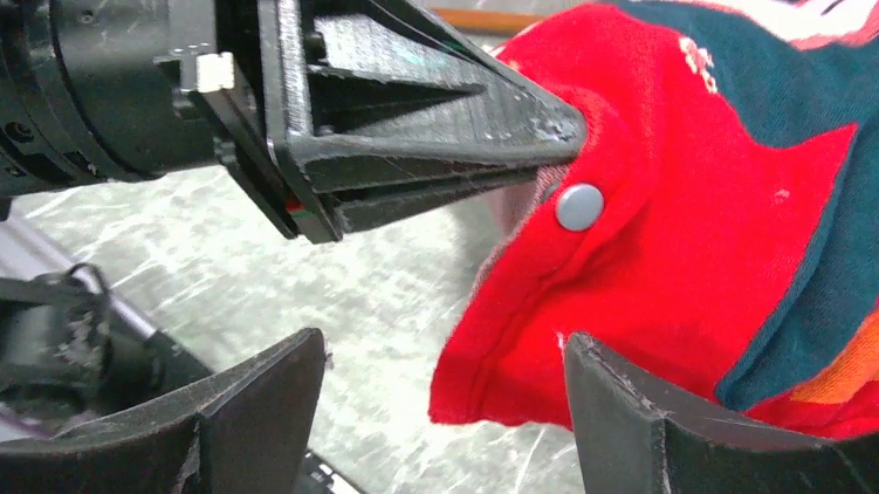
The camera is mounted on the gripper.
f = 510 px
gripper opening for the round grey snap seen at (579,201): 14 mm
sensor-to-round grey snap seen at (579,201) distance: 143 mm
